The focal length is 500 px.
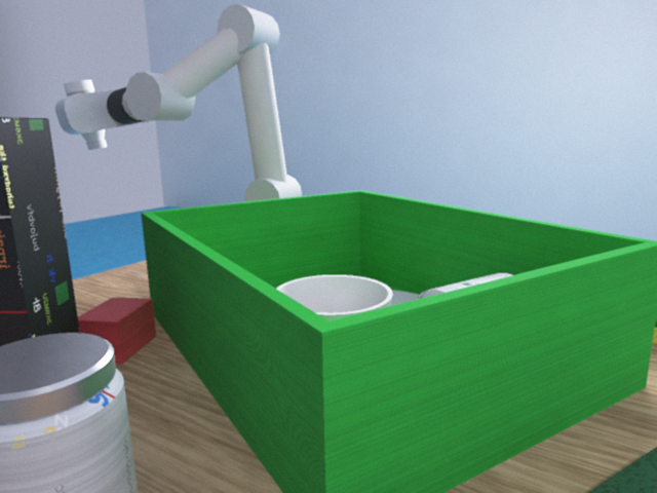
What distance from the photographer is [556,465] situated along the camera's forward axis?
1.026 feet

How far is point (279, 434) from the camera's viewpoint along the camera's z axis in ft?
0.938

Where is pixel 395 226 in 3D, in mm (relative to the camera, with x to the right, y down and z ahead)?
(86, -26, 635)

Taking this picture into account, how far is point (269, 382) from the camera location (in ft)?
0.946

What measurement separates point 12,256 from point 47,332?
67 millimetres

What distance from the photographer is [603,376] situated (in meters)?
0.362

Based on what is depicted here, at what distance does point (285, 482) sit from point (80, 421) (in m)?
0.120

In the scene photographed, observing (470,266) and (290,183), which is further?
(290,183)

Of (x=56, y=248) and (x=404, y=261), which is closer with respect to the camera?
(x=56, y=248)

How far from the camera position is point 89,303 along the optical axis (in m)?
0.622

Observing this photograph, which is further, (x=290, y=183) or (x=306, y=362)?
(x=290, y=183)

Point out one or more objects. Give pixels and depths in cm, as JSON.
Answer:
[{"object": "box", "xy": [121, 325], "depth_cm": 45.6}]

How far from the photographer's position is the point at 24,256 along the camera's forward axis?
34.7cm

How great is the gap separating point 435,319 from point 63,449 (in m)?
0.188

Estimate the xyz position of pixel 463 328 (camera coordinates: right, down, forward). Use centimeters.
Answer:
(7.4, 4.5, 27.3)

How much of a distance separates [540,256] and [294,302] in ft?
0.951

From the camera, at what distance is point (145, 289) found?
2.211 ft

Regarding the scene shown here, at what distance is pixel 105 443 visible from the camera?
0.243 meters
